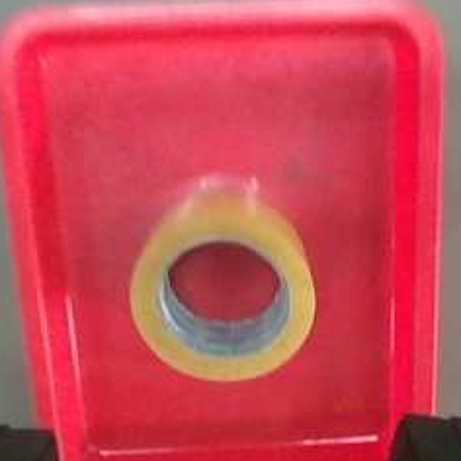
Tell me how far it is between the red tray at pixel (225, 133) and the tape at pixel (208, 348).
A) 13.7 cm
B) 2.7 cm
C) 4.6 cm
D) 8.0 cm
A
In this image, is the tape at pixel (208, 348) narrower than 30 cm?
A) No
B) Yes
B
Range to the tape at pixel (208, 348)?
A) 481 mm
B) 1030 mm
A
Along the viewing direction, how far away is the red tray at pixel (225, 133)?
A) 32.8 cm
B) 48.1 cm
B
